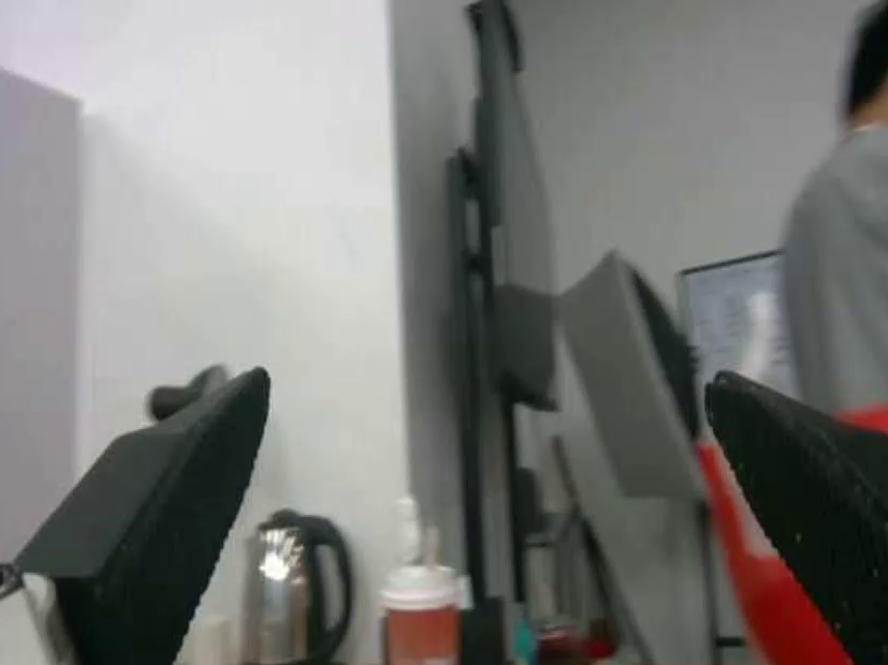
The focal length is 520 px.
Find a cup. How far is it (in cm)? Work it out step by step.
Position in the image: (419, 596)
Edges: (387, 648), (457, 645)
Size in pixels = sqrt((457 - 387)^2 + (648 - 645)^2) = 70 px
Physical size: about 7.3 cm
Distance = focal length * physical size / size in pixels = 520 * 7.3 / 70 = 54.2 cm
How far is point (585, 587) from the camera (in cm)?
334.3
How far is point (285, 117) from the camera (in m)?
1.142
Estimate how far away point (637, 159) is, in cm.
304.1
